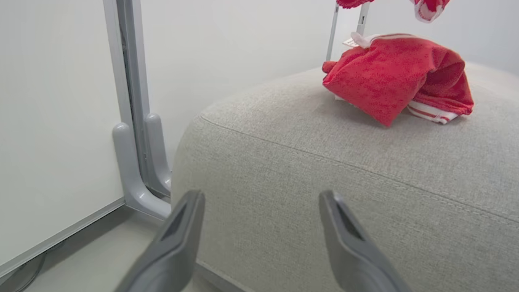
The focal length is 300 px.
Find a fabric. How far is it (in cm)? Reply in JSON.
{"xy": [396, 73], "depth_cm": 30.2}
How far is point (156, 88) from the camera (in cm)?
64.0
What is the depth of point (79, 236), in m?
0.647
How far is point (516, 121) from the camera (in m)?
0.369
